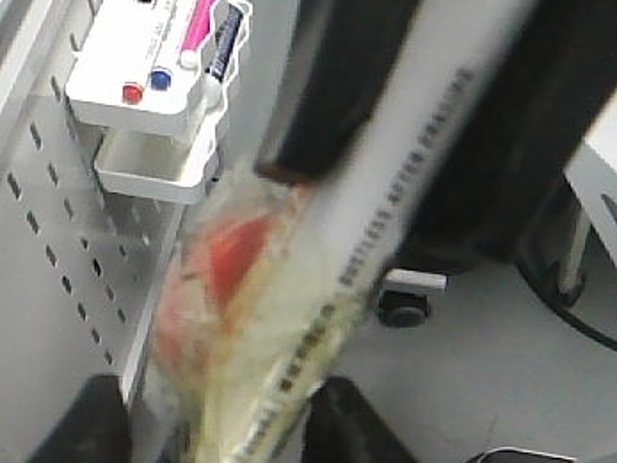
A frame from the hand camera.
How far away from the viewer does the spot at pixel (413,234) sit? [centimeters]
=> 10.8 cm
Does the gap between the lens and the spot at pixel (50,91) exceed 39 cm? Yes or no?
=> Yes
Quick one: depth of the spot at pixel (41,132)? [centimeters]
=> 55.4 cm
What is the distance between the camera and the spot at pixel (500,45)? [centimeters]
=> 9.8 cm
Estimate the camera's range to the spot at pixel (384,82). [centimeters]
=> 9.7 cm
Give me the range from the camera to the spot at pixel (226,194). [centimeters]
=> 12.1 cm
